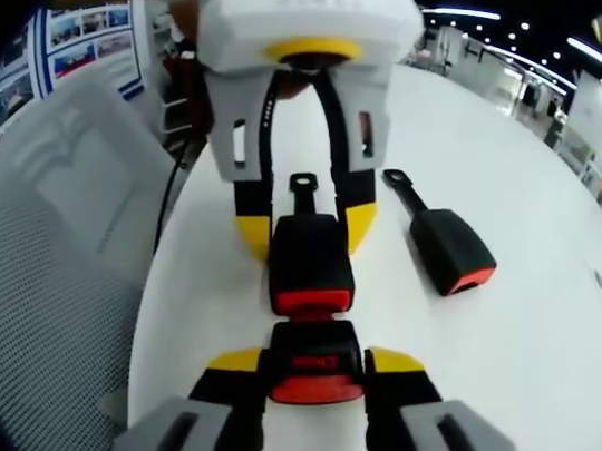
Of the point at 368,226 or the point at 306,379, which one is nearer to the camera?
the point at 306,379

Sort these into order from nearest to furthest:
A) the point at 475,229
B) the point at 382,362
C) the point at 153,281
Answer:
the point at 382,362 → the point at 153,281 → the point at 475,229

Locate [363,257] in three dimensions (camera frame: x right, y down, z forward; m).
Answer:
(0.048, 0.024, 0.176)

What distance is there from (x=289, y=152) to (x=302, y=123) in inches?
4.00

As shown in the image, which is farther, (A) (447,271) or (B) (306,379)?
(A) (447,271)

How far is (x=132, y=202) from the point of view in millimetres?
213

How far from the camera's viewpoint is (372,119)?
0.387 feet

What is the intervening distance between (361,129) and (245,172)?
7.0cm

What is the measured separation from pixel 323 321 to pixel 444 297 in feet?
0.324

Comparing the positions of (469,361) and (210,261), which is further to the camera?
(210,261)

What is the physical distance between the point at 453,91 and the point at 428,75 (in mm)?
424

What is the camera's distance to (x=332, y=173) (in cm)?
14.4

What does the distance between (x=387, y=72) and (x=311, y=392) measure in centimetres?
16.9

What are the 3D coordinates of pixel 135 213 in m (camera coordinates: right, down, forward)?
(-0.180, -0.018, 0.212)

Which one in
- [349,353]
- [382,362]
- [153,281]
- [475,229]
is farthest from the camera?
[475,229]

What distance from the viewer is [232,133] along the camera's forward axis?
0.114 metres

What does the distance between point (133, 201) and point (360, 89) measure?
0.246 metres

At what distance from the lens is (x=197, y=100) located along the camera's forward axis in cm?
10.6

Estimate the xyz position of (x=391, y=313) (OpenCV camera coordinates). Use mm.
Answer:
(62, 59, 143)

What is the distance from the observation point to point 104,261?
0.549 feet

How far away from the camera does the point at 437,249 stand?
0.151 metres

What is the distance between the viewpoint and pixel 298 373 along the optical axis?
9.8 cm

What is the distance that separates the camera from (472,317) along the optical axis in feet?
0.440
